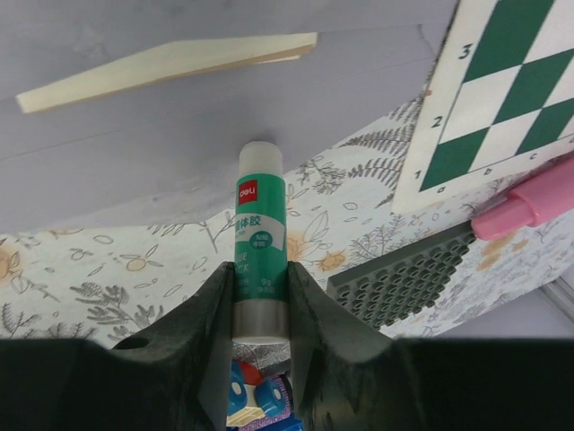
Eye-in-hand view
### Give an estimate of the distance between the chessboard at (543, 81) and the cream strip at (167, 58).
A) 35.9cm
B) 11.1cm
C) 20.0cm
C

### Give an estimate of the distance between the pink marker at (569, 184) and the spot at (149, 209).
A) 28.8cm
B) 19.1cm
A

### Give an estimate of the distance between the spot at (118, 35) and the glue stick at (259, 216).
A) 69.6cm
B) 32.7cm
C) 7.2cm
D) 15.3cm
C

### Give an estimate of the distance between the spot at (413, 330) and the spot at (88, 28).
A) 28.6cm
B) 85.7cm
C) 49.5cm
C

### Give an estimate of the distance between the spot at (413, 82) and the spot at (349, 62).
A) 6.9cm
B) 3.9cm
B

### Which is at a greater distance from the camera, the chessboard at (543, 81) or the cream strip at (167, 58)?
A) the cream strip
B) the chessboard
B

